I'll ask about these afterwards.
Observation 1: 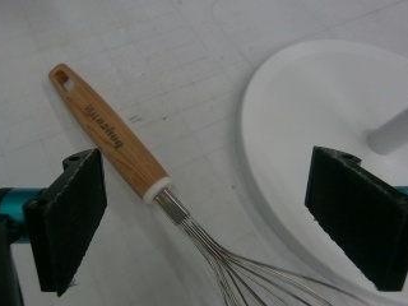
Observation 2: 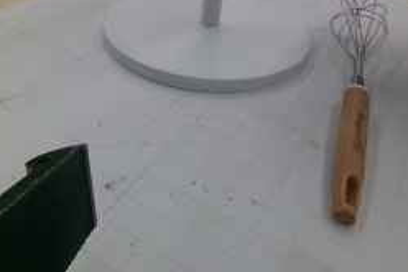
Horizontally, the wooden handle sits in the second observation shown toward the right.
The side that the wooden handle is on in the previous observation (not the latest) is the left.
